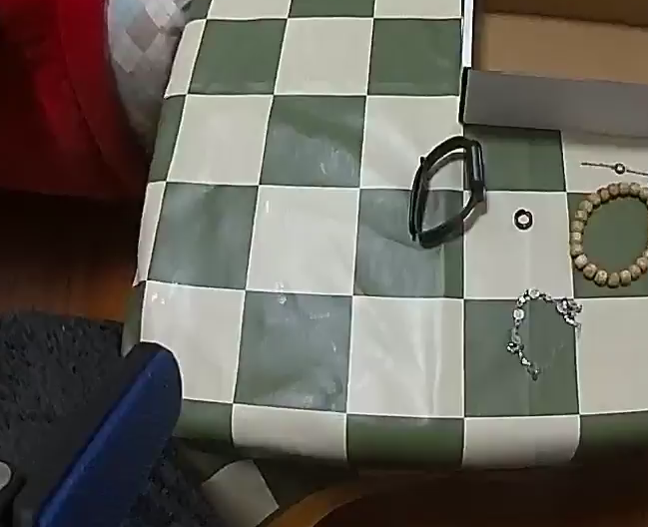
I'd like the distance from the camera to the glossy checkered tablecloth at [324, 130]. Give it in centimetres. Around 46.7 centimeters.
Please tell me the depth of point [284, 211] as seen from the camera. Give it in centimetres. Around 45.1 centimeters.
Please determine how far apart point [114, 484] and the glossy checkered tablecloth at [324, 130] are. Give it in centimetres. Around 40.4 centimeters.
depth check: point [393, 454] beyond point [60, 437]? Yes.
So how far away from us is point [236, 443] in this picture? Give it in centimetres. Around 40.8 centimeters.
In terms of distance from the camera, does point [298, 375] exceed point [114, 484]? Yes.
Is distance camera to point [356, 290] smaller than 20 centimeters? No.
